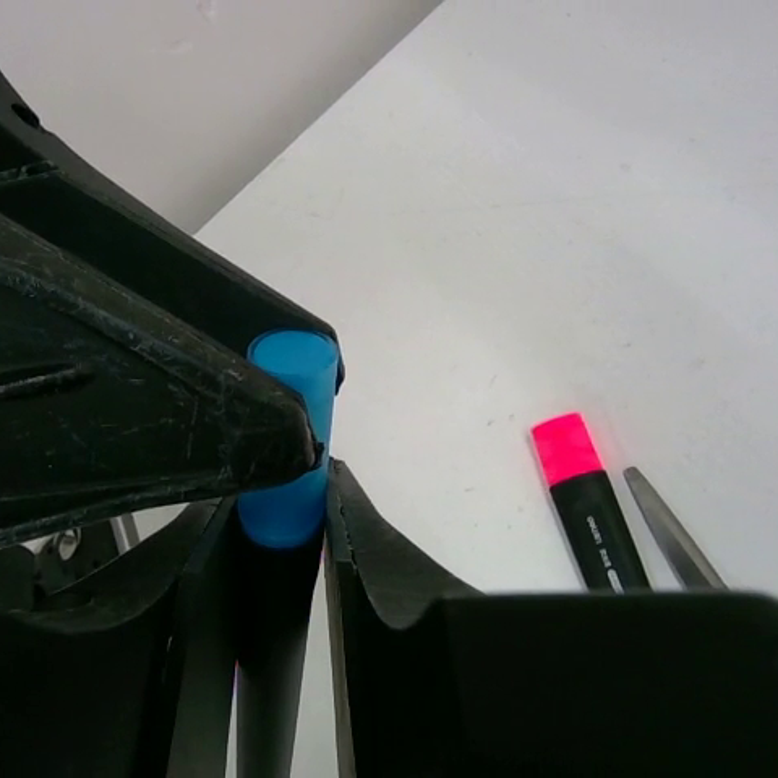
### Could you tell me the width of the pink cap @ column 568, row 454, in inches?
1.0

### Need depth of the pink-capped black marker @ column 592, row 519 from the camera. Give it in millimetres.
288

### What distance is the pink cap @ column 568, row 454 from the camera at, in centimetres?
30.4

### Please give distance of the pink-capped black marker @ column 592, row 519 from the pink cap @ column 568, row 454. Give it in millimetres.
32

